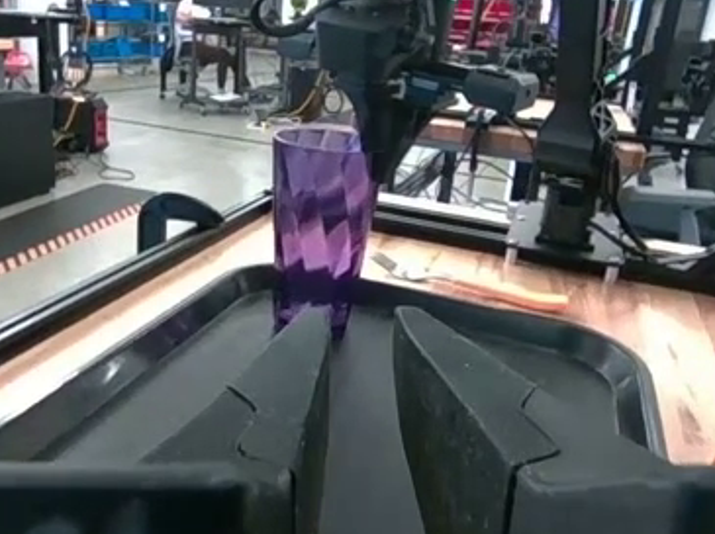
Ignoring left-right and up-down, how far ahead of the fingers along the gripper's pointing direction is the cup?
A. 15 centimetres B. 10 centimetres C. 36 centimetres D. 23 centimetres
C. 36 centimetres
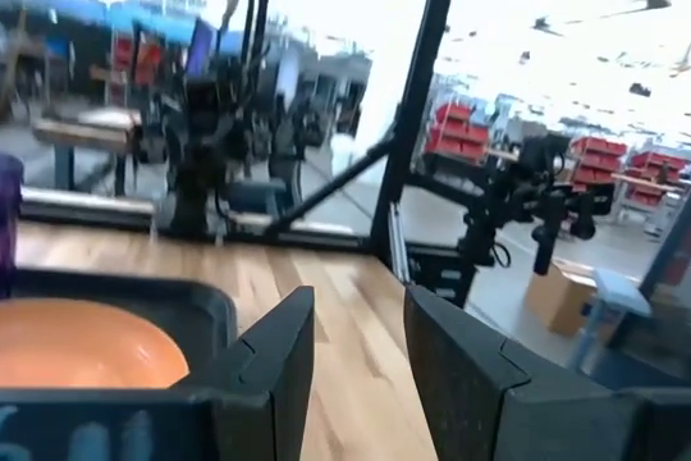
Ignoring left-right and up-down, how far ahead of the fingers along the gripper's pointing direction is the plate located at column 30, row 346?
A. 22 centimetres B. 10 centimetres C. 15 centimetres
A. 22 centimetres
